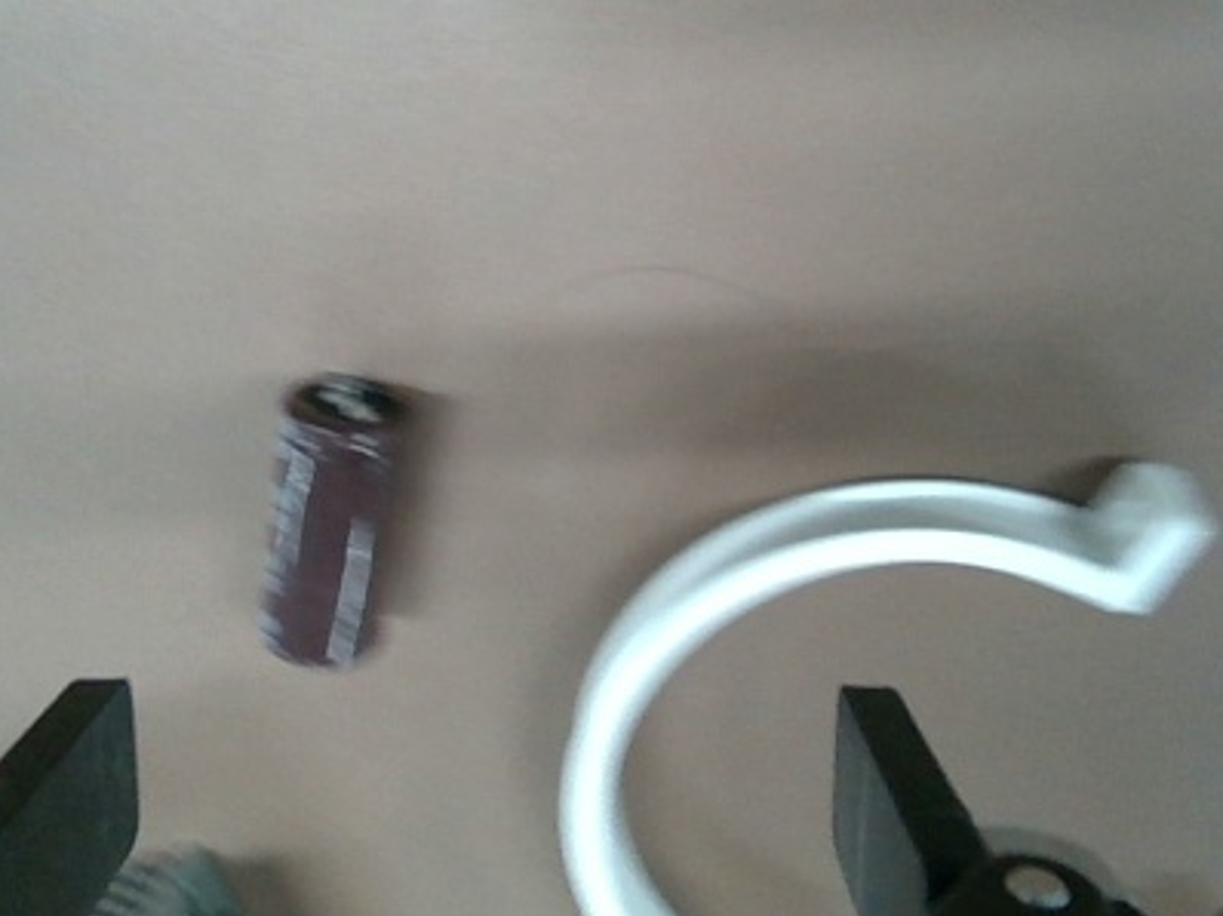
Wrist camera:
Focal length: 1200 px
> If this photo were rotated 180 degrees, which side would the brown capacitor at (342, 438) be on, left or right?
(A) right
(B) left
A
> The white curved clip at (1120, 548) would linger in the frame longest under a pan in which direction, right or left?
(A) left
(B) right
B
> Which half of the picture would contain the white curved clip at (1120, 548), left or right, after a flip that keeps the top and bottom edges where they are?
(A) right
(B) left
B
